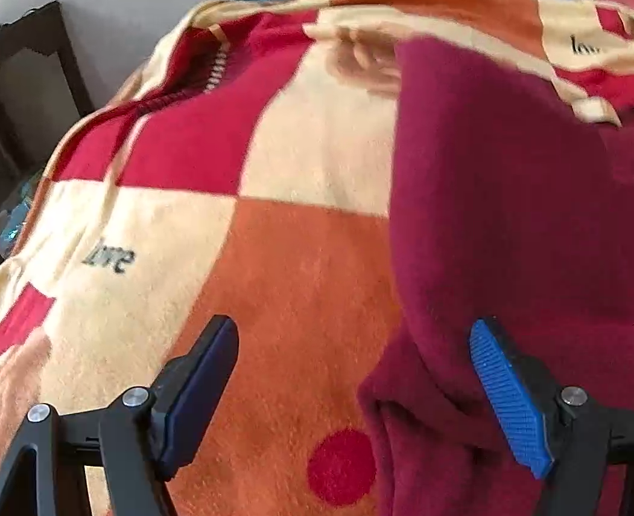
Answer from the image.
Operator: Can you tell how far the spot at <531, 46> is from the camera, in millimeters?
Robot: It's roughly 309 mm from the lens.
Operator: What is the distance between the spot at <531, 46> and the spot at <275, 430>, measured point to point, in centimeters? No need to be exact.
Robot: Estimated: 43 cm.
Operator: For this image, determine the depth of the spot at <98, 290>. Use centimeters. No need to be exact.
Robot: Roughly 18 cm from the viewpoint.
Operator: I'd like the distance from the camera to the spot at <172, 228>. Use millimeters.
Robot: I'd estimate 206 mm.
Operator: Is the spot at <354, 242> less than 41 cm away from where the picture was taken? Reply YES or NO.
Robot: YES.
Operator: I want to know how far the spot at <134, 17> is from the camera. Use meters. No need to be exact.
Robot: Estimated at 1.04 m.
